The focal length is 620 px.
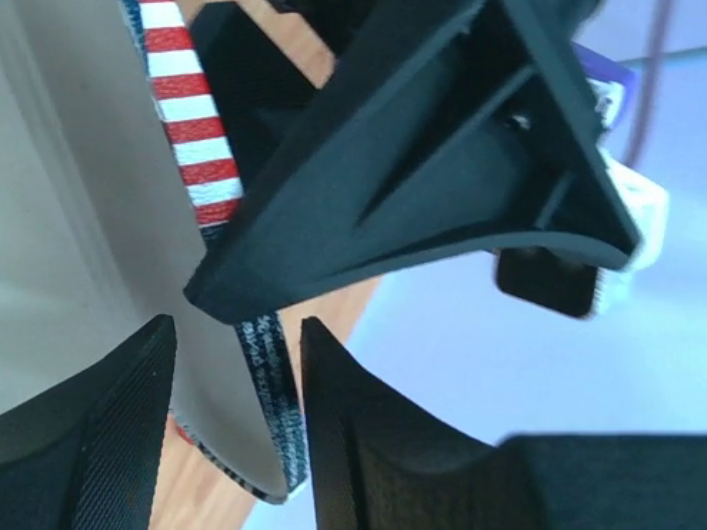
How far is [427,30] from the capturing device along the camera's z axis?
0.112 meters

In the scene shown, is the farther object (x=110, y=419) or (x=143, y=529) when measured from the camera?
(x=143, y=529)

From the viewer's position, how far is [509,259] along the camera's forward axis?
0.809ft

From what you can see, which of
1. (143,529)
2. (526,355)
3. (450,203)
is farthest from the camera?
(526,355)

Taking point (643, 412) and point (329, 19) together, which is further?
point (643, 412)

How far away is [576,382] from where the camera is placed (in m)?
0.679

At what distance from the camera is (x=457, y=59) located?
131mm

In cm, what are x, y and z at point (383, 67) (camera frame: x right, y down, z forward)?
(0.5, -3.6, 11.3)

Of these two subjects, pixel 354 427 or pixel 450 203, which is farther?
pixel 450 203

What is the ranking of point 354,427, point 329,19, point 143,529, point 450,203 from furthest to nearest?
point 329,19, point 450,203, point 143,529, point 354,427

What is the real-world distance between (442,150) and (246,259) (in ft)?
0.151

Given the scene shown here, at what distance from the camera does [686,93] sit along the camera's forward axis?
726 millimetres

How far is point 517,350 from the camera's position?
706 millimetres

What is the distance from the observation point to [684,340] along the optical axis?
2.167 feet

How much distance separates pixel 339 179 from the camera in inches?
4.73

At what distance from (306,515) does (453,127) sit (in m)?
0.678

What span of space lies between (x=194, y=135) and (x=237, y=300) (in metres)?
0.032

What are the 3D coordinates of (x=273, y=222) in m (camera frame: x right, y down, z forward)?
(-0.015, -0.008, 0.114)

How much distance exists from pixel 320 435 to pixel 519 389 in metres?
0.631

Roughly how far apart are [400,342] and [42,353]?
60.0cm

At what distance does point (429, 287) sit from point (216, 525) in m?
0.363

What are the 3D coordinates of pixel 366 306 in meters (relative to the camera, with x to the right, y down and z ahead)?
(0.013, 0.050, 0.755)

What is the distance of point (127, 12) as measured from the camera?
9.3 centimetres
